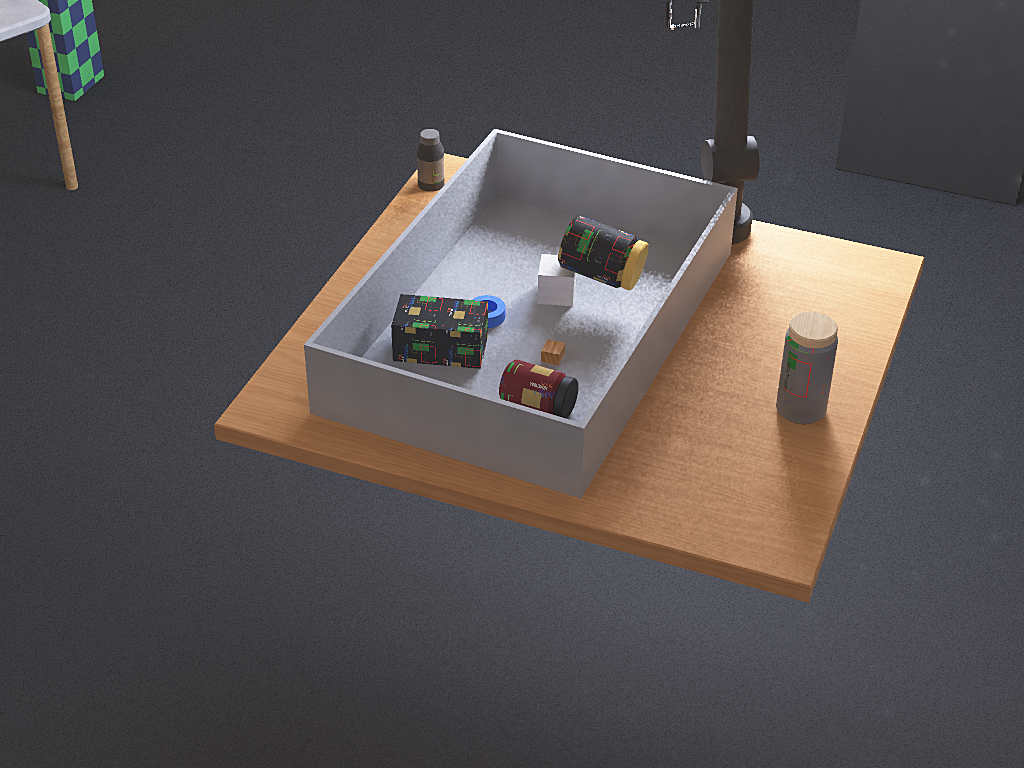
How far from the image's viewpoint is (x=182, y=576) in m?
3.097

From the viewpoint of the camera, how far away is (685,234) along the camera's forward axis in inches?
103.51

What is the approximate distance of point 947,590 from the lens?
3.085 meters

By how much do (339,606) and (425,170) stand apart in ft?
2.691

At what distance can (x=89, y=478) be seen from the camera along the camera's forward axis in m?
3.295

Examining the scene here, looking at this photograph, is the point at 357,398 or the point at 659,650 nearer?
the point at 357,398

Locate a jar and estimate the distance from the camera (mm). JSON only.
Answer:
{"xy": [539, 388], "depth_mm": 2284}

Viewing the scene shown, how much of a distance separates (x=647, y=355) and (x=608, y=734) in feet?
2.626

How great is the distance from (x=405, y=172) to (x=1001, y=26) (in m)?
1.417

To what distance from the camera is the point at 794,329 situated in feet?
7.348

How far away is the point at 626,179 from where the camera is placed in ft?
8.578

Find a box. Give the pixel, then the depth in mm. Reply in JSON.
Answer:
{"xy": [440, 331], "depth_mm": 2366}

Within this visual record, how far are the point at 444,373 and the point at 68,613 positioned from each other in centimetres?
102.8

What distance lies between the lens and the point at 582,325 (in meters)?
2.479

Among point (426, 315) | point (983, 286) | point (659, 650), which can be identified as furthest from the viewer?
point (983, 286)

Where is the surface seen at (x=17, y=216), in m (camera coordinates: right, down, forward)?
(-1.153, -0.391, 3.981)

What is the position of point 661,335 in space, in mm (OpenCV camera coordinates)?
(207, -67, 2363)

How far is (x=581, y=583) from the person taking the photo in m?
3.091

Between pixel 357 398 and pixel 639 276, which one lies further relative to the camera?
pixel 639 276
